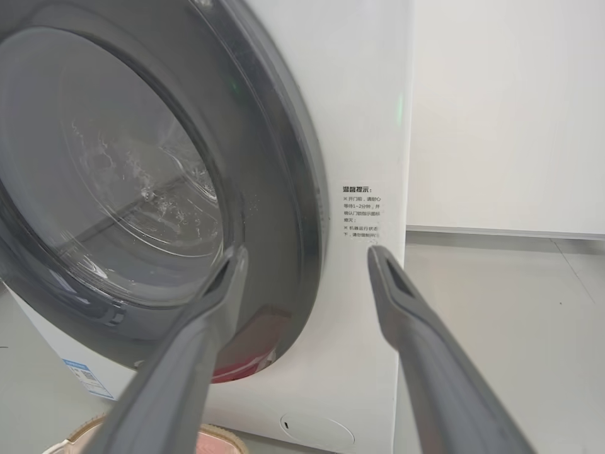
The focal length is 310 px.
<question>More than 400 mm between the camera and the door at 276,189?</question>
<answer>No.</answer>
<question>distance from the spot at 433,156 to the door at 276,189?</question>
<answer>64.4 cm.</answer>
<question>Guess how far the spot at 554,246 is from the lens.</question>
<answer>82.4 cm.</answer>
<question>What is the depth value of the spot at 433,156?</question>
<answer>73.2 cm.</answer>
